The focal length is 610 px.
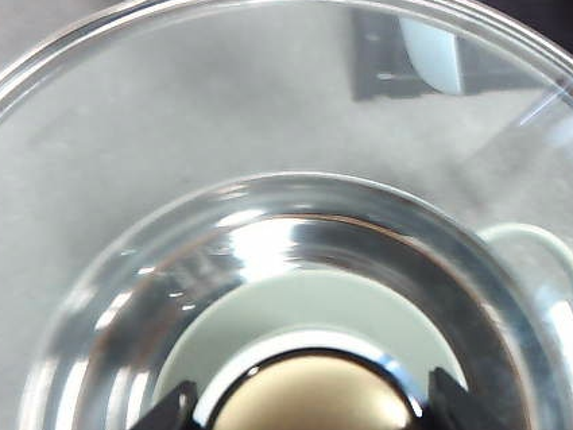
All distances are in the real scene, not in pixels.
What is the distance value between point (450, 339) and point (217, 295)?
0.08 m

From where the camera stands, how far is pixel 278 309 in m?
0.12

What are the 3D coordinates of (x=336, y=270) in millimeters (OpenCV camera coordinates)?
(16, 18, 197)

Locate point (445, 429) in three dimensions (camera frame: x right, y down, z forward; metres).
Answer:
(0.023, 0.030, 0.085)

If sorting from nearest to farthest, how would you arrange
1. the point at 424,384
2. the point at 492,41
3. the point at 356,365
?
the point at 356,365 < the point at 424,384 < the point at 492,41

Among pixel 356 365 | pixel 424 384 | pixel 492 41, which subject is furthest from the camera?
pixel 492 41

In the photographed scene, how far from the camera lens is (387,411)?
0.276 ft

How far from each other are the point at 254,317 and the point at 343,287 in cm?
2.0

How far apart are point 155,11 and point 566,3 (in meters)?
0.40

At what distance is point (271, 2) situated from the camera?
0.18 metres

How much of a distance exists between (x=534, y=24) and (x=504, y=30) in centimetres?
33.5

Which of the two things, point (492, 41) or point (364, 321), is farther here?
point (492, 41)

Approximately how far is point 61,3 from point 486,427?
48.0 centimetres

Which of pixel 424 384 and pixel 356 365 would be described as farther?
pixel 424 384

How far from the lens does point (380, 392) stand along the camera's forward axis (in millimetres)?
85

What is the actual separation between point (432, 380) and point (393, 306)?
3.0 centimetres

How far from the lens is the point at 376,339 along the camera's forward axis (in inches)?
4.57

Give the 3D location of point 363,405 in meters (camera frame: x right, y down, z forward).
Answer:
(0.011, 0.027, 0.084)

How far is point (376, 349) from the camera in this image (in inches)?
3.66

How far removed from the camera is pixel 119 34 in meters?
0.17

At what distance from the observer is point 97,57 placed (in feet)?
0.59

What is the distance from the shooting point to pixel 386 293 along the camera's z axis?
5.09 inches
